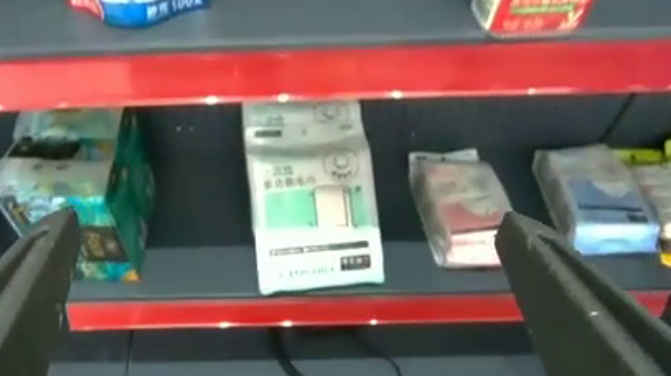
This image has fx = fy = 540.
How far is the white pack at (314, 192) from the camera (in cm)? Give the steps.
True size ~ 16.8 cm
Edge pixels: (252, 199), (373, 187)
Size in the image = sqrt((373 - 252)**2 + (199 - 187)**2) = 122 px
Distance from the camera = focal length * true size / size in the image = 540 * 16.8 / 122 = 74.4 cm
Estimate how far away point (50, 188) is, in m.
0.60
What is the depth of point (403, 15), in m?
0.44
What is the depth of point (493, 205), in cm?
78.9
